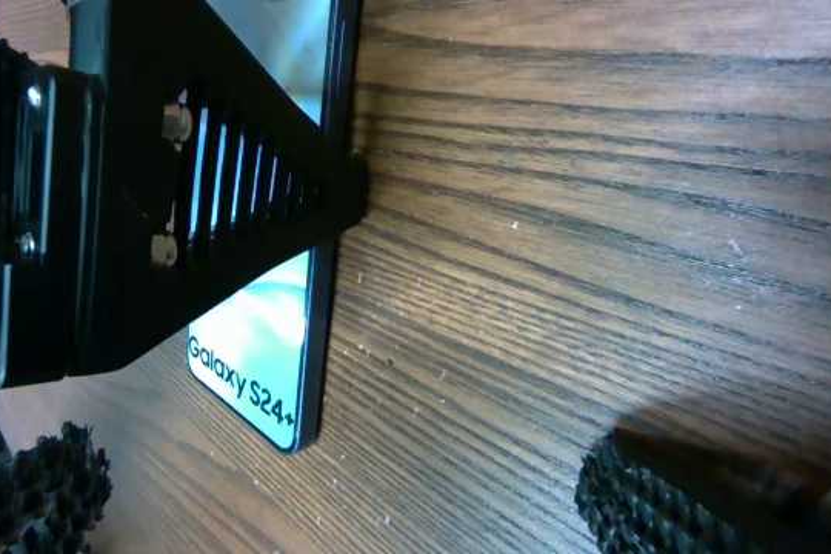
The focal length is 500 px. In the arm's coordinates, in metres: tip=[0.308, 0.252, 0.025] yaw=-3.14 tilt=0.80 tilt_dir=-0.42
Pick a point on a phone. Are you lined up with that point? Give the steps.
Phone: at (257, 339)
Going straight down, the gripper lands at: (457, 403)
Offset right in the picture ≈ -0.074 m
Offset up in the picture ≈ 0.004 m
Picture right, in the arm's axes = (cos(yaw), sin(yaw)) = (cos(-3.14), sin(-3.14)) = (-1.000, -0.002)
Picture up, in the arm's axes = (-sin(yaw), cos(yaw)) = (0.002, -1.000)
Move = offset right · picture right + offset up · picture up = -0.074 · (-1.000, -0.002) + 0.004 · (0.002, -1.000) = (0.074, -0.004) m
Target = tip + move = (0.308, 0.252) + (0.074, -0.004) = (0.382, 0.248) m
Length of the move = √(0.074² + (-0.004)²) = 0.074 m
Lined up (within 0.02 m)? 0.074 ≥ 0.02, so no
